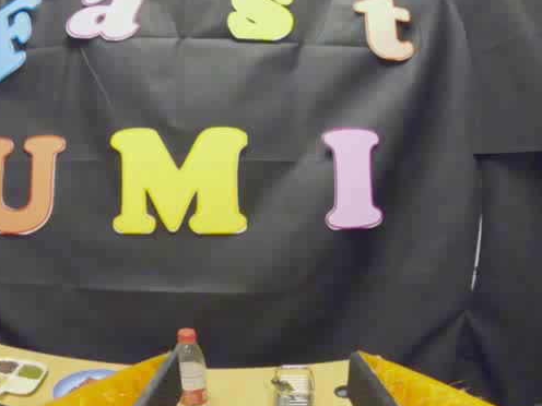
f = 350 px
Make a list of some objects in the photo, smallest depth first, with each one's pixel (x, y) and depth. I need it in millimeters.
- yellow letter: [208, 175], 887 mm
- pink letter: [354, 207], 928 mm

